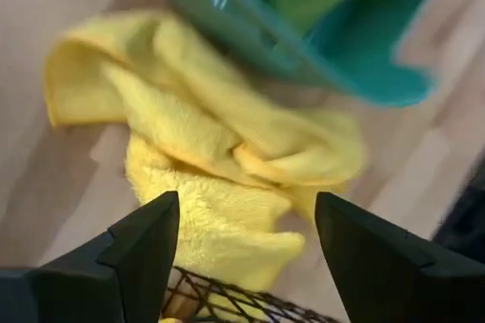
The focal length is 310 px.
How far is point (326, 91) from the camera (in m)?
0.281
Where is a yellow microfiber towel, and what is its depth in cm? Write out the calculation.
Position in the image: (247, 154)
Edge pixels: (47, 63), (290, 208)
Span in the image = √((290 - 47)² + (208 - 63)²) = 283 px
Physical span ≈ 18.2 cm
Distance from the camera = focal length × physical span / span in the image = 310 × 18.2 / 283 = 19.9 cm
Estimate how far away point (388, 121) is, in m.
0.312
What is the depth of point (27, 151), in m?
0.213
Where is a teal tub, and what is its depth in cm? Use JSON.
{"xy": [338, 59], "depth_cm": 25.4}
